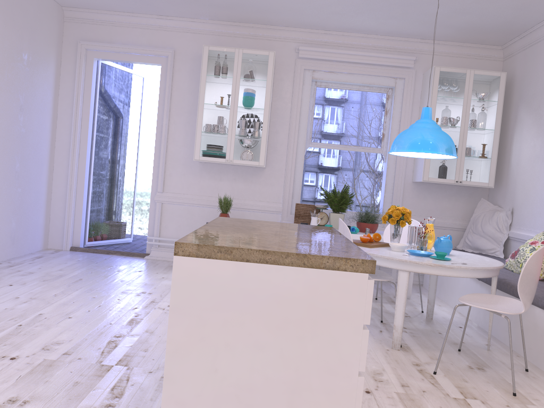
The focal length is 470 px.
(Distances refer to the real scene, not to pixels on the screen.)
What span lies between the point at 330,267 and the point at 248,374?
0.44 meters

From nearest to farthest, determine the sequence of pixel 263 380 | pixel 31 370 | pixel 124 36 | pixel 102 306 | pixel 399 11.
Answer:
pixel 263 380 < pixel 31 370 < pixel 102 306 < pixel 399 11 < pixel 124 36

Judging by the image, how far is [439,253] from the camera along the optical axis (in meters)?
3.33

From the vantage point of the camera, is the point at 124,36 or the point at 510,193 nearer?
the point at 510,193

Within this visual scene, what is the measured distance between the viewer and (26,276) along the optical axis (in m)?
4.33

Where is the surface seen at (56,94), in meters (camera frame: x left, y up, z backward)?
(2.61, 1.32, -5.69)

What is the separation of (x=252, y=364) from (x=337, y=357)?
276 mm

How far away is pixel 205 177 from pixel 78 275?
1.91 m

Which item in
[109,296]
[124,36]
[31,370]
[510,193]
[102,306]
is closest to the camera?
[31,370]

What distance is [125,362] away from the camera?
260 centimetres

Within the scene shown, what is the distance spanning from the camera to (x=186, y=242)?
5.02 feet

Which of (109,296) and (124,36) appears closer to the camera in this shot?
(109,296)

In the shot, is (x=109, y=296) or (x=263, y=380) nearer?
(x=263, y=380)

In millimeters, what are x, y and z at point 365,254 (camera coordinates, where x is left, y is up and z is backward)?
(-323, -176, -1633)

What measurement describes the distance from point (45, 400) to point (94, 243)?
431cm

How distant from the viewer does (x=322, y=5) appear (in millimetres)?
4858

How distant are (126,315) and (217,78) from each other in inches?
116

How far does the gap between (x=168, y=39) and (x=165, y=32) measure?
0.10 m

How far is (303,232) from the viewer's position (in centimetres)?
220

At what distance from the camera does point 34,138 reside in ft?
17.3

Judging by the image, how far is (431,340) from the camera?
3.52m

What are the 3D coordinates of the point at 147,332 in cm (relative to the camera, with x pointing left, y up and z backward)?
(83, -85, -313)

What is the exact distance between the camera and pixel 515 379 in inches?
114
